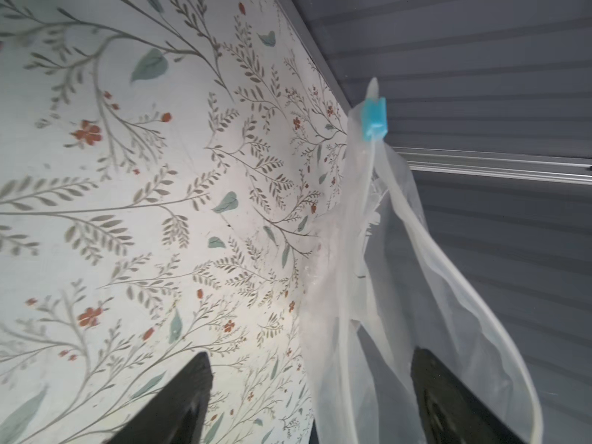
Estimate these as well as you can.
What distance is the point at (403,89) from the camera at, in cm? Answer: 40.1cm.
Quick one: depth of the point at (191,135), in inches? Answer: 8.5in.
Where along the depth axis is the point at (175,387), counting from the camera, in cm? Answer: 7.6cm.
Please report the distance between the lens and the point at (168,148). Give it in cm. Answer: 20.2cm.
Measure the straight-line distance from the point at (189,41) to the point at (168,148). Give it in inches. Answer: 3.1in.
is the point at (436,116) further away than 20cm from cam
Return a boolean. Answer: True
